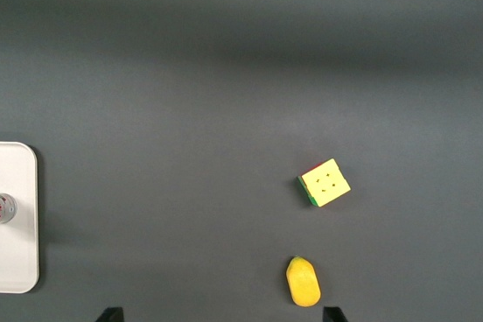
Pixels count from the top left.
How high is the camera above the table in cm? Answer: 58.1
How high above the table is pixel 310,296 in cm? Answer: 4.8
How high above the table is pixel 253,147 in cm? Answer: 0.0
